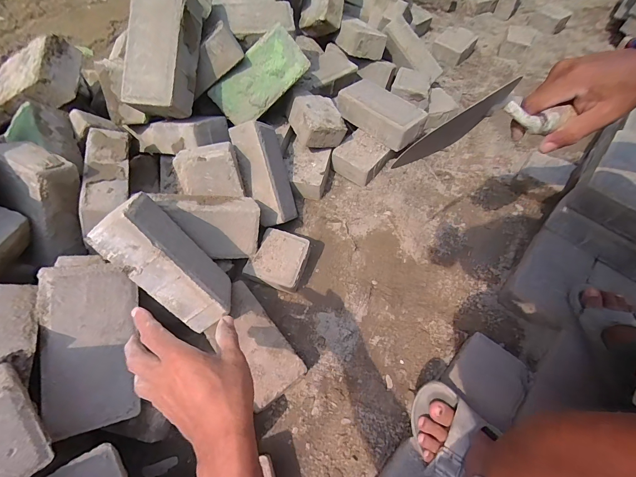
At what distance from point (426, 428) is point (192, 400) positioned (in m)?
0.351

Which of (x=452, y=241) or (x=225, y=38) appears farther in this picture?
(x=452, y=241)

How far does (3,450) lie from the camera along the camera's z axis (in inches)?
11.57

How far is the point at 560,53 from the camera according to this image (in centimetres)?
108.3

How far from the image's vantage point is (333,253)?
2.251 feet

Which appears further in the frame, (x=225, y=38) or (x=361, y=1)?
(x=361, y=1)

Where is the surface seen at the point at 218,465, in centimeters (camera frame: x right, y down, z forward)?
(-7.6, 17.4, 23.9)

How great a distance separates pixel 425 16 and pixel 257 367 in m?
1.246

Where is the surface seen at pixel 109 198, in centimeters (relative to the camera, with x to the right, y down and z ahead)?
(-32.2, -6.1, 48.0)

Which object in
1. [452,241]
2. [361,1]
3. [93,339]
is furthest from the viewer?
[361,1]

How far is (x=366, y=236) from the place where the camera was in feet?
2.306

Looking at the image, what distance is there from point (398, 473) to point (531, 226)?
1.915ft

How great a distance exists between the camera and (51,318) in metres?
0.378

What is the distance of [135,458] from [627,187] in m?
0.918

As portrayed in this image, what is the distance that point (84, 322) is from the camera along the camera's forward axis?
39.8 centimetres

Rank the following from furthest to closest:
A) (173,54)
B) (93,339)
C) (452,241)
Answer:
(452,241), (173,54), (93,339)

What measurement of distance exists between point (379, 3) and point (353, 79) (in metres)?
0.331

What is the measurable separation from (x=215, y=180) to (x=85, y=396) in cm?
37.1

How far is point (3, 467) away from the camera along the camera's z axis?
0.295 m

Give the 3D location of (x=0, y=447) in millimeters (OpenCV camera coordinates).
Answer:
(-299, 197, 293)

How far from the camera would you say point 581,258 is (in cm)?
62.0

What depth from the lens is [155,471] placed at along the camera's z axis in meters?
0.476

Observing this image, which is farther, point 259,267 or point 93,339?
point 259,267
